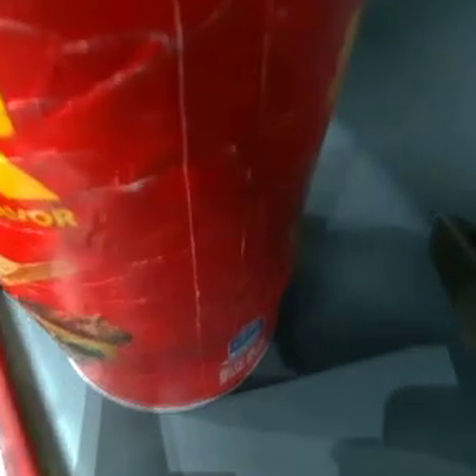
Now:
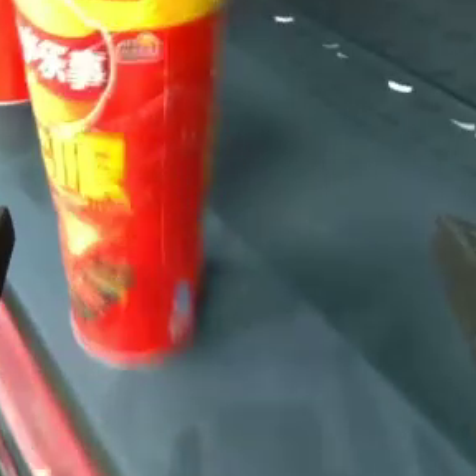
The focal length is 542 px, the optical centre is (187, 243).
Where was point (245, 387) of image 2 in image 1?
[352, 467]
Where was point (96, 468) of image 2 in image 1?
out of view
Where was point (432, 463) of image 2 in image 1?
out of view
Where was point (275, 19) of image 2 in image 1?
out of view
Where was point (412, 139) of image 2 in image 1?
out of view
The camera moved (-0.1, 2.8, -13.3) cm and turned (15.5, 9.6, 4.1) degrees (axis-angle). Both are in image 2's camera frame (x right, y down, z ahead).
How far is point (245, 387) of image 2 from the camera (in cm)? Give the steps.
Same point in image 1: (352, 467)
Lens distortion: small
Without the rotation = (352, 467) rotated by (-15.5, -9.6, -4.1) degrees = (298, 639)
Disparity in y = 639 - 387 = 252 px
Pixels from centre = 639 - 243 = 396 px
Depth = (focal length * move down - pixels from centre * move ahead) / disparity = (542 * 2.8 - 396 * (-13.3)) / 252 = (1517.6 - (-5266.8)) / 252 = 6784.4 / 252 = 26.9 cm
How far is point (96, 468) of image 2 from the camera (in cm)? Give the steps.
Same point in image 1: out of view, so can't triangulate
Depth by eye: about 24.0 cm
